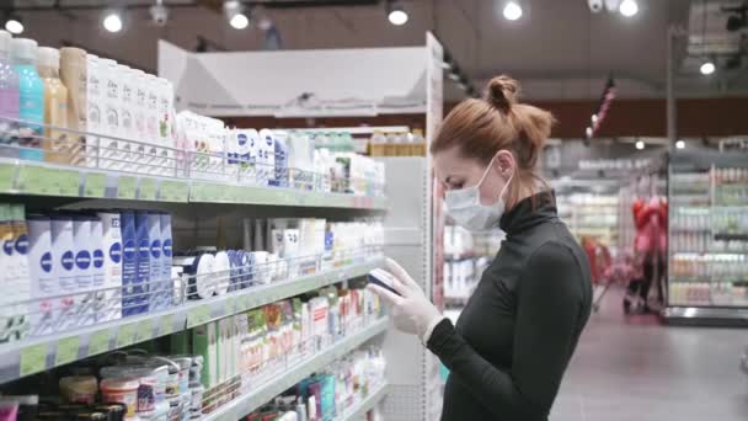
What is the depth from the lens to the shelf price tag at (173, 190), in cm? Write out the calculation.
Edges: (159, 190), (189, 190)
Physical size parallel to the image plane ≈ 8.2 cm
Size in pixels = 189 - 159 = 30 px
Focal length ≈ 890 px
Depth = focal length · physical size / size in pixels = 890 · 8.2 / 30 = 243.3 cm
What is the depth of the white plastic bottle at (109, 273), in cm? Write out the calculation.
Edges: (110, 212), (111, 319)
Physical size parallel to the image plane ≈ 26.4 cm
Size in pixels = √((111 - 110)² + (319 - 212)²) = 107 px
Depth = focal length · physical size / size in pixels = 890 · 26.4 / 107 = 219.6 cm
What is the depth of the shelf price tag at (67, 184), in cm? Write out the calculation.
Edges: (51, 183), (79, 183)
Physical size parallel to the image plane ≈ 6.0 cm
Size in pixels = 79 - 51 = 28 px
Depth = focal length · physical size / size in pixels = 890 · 6.0 / 28 = 190.7 cm
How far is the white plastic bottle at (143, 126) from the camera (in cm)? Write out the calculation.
Edges: (137, 69), (147, 170)
Physical size parallel to the image plane ≈ 28.2 cm
Size in pixels = √((147 - 137)² + (170 - 69)²) = 101 px
Depth = focal length · physical size / size in pixels = 890 · 28.2 / 101 = 248.5 cm
